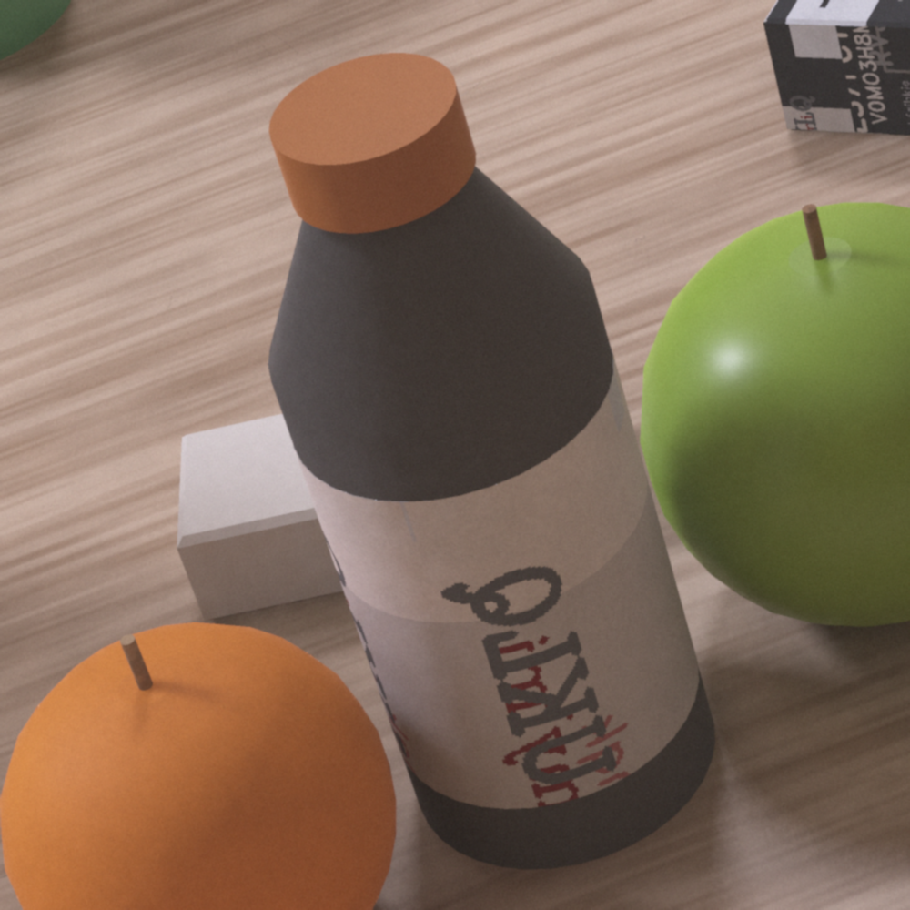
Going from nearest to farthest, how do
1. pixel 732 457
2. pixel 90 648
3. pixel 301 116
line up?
pixel 301 116, pixel 732 457, pixel 90 648

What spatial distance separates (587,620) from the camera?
58.9cm

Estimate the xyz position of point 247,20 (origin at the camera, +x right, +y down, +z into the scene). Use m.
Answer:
(-0.050, -0.105, 0.871)

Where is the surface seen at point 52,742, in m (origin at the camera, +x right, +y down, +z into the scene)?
(-0.066, 0.047, 0.587)

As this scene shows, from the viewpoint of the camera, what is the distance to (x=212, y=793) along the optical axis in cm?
57.3

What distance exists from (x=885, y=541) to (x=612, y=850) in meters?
0.071

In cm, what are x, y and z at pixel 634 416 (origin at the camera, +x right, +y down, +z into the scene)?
(3.6, -0.8, 71.2)

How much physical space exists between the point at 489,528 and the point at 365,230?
54mm

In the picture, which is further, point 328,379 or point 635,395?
point 635,395

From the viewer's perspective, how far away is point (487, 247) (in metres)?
0.559

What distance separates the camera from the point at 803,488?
60.4cm

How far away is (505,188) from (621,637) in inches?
8.30

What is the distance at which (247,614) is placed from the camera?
0.693 metres

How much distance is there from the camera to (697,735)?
0.623 metres

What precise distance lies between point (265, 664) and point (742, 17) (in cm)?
28.0

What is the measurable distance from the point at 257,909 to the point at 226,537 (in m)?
0.120

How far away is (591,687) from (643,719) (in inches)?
0.59

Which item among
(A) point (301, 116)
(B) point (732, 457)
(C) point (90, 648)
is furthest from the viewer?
(C) point (90, 648)

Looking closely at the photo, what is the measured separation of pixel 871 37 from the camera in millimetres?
750

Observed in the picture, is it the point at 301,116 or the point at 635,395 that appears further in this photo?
the point at 635,395

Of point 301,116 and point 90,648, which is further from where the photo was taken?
point 90,648

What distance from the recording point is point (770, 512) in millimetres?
609

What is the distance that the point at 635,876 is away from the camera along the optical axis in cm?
61.2
